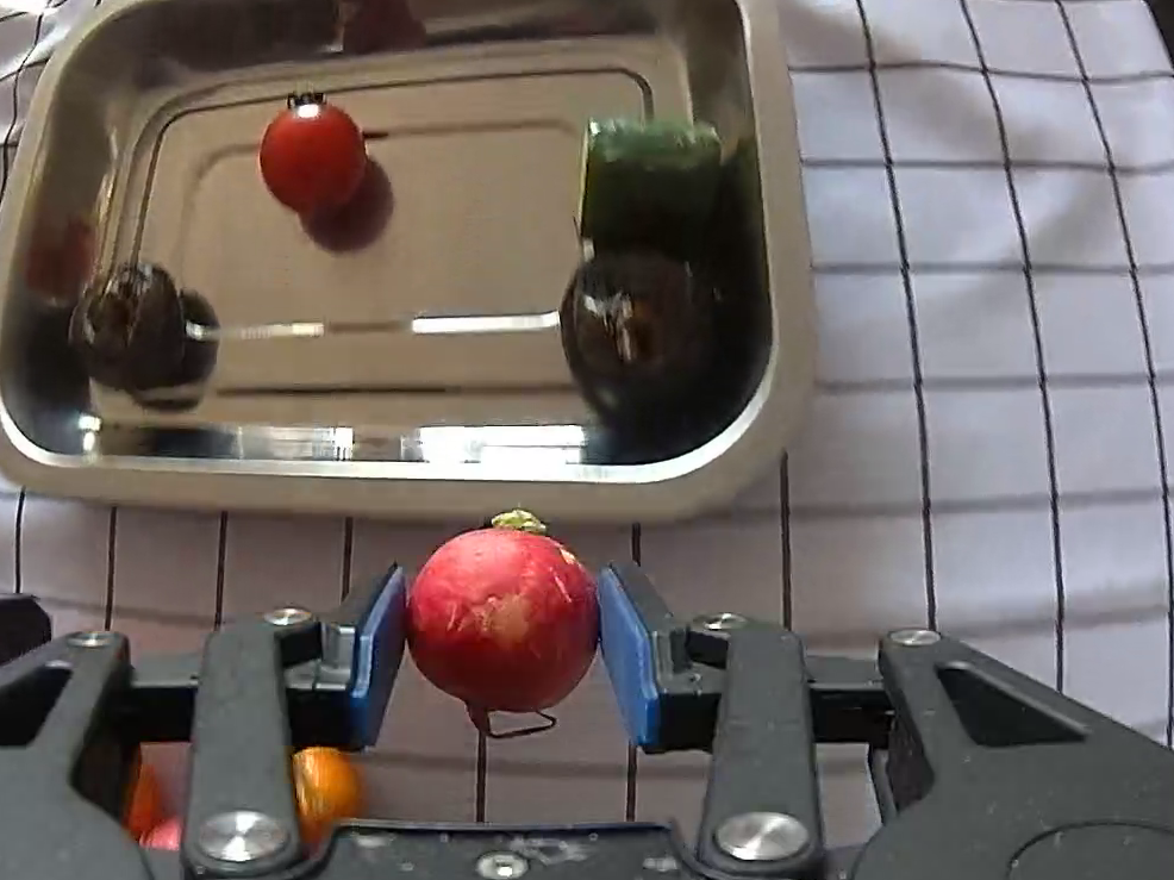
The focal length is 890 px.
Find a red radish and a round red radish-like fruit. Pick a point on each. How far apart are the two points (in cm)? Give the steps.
Red radish: pixel (499, 617), depth ≈ 12.3 cm
Round red radish-like fruit: pixel (307, 150), depth ≈ 26.1 cm
Difference across the image ≈ 11.7 cm
Depth difference = 26.1 - 12.3 = 13.8 cm
Total distance = sqrt(difference across the image^2 + depth difference^2) = sqrt(11.7^2 + 13.8^2) = 18.1 cm
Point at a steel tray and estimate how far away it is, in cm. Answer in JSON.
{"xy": [387, 364], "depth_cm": 26.5}
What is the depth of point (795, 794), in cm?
6.0
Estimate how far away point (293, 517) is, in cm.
25.8
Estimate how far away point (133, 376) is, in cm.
26.3
